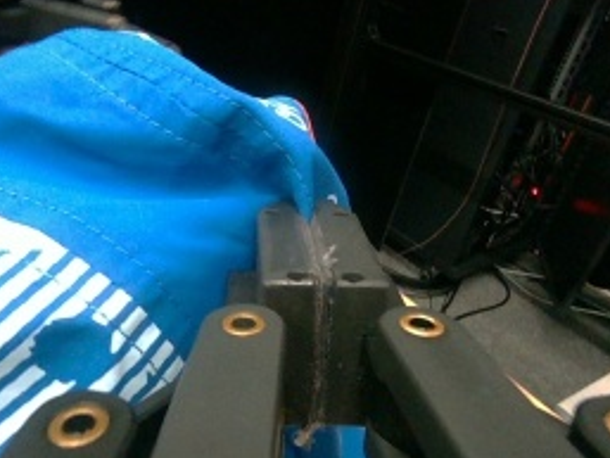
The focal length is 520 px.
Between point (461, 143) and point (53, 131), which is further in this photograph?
point (461, 143)

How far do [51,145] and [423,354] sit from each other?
0.317 ft

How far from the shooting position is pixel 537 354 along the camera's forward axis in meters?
1.744

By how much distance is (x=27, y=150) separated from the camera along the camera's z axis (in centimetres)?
11.7

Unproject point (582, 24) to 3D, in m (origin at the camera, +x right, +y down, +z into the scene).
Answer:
(0.974, -0.725, 1.922)

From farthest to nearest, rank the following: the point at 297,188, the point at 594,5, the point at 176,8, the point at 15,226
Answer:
the point at 594,5 → the point at 176,8 → the point at 297,188 → the point at 15,226

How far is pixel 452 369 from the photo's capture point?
6.7 cm

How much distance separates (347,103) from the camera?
5.553ft

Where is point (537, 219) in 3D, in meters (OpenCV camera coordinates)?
(0.892, -0.038, 2.104)

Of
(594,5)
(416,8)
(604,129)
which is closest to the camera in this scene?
(604,129)

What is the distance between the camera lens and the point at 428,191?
1748mm

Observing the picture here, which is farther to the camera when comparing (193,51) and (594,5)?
(594,5)

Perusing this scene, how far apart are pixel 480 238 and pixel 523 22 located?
31.68 inches

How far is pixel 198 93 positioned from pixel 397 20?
1.662m

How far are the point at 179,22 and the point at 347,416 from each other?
53.77 inches

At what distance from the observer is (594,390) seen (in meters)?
1.589

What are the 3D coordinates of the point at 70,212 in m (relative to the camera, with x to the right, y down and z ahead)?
(-0.051, -0.004, 0.106)

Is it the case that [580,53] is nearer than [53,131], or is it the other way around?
[53,131]

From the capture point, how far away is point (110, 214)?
109 millimetres

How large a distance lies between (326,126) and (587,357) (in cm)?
113.8

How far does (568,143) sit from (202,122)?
6.995ft

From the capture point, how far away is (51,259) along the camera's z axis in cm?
9.7

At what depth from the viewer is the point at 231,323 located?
7.5cm
